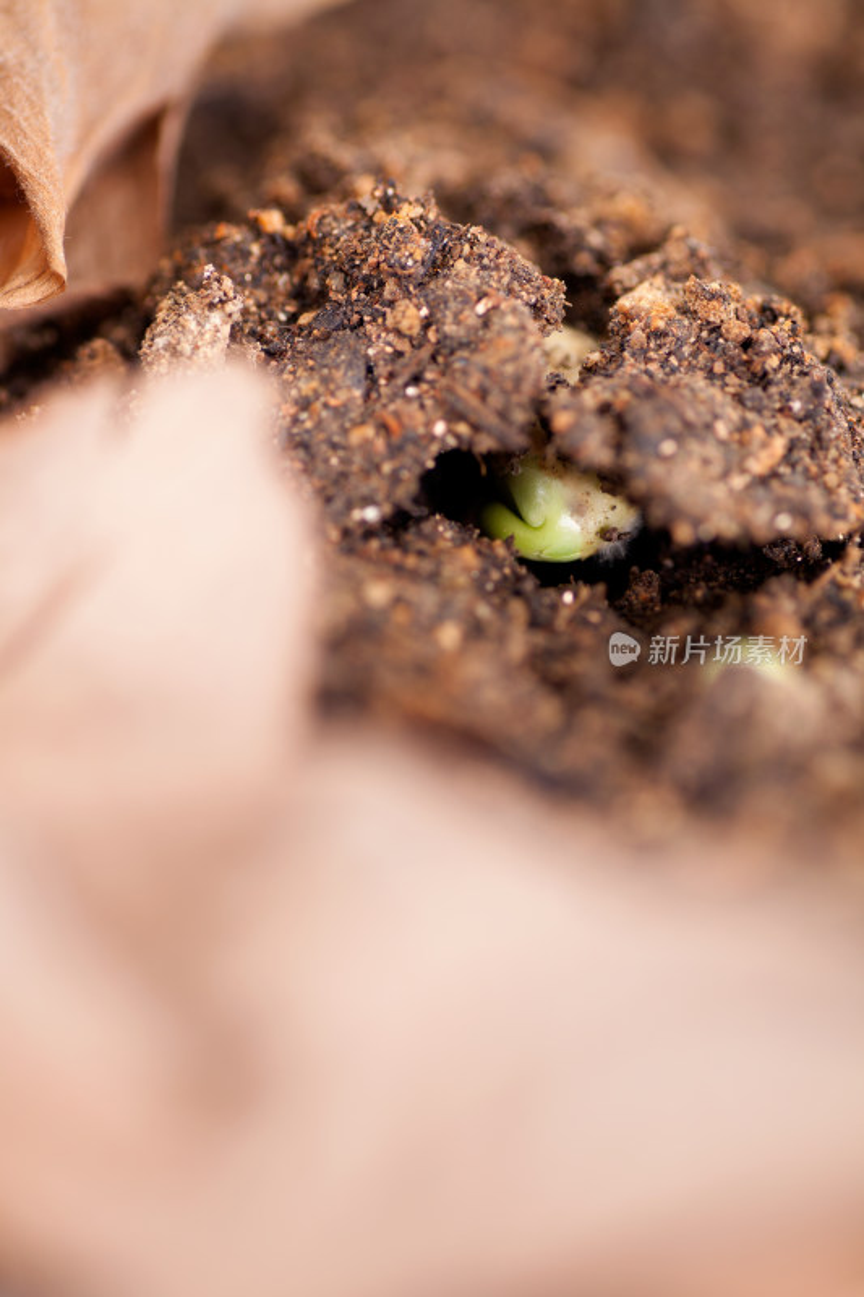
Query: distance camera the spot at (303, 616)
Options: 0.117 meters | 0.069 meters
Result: 0.069 meters
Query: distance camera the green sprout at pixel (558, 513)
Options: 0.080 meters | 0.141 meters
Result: 0.080 meters
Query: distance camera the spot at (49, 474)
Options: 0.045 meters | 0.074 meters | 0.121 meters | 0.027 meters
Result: 0.074 meters
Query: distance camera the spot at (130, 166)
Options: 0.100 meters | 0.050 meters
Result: 0.100 meters
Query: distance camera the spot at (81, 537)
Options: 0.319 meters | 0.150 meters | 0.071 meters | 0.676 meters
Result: 0.071 meters
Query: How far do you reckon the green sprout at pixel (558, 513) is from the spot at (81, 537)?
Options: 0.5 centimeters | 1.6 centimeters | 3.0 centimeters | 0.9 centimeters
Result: 3.0 centimeters
